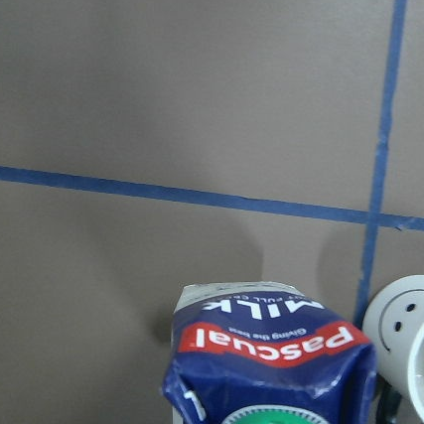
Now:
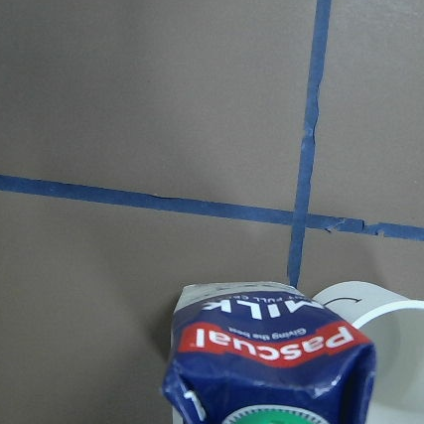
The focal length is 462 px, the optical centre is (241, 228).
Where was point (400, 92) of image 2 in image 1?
out of view
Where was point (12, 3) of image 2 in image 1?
[123, 26]
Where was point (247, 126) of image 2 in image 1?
[328, 134]
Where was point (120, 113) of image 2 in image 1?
[216, 123]
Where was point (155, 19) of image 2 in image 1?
[248, 39]
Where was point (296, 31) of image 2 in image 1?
[372, 48]
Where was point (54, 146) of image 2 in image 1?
[158, 153]
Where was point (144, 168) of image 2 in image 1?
[236, 172]
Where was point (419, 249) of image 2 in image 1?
out of view
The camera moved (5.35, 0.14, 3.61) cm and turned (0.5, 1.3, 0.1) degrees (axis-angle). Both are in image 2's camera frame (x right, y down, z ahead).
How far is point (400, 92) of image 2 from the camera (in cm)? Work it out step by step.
In image 1: out of view, so can't triangulate
Estimated depth ≈ 32.9 cm
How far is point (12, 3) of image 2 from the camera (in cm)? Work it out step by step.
In image 1: (123, 26)
Lens distortion: small
Without the rotation = (123, 26) rotated by (-0.5, -1.3, -0.1) degrees = (112, 30)
Shift in x = 112 − 12 = 100 px
Pixels from centre = 112 − 241 = -129 px
Depth = (focal length × move right − pixels from centre × move ahead) ÷ shift = (462 × 5.35 − (-129) × 3.61) ÷ 100 = (2471.7 − (-465.69)) ÷ 100 = 2937.39 ÷ 100 = 29.4 cm
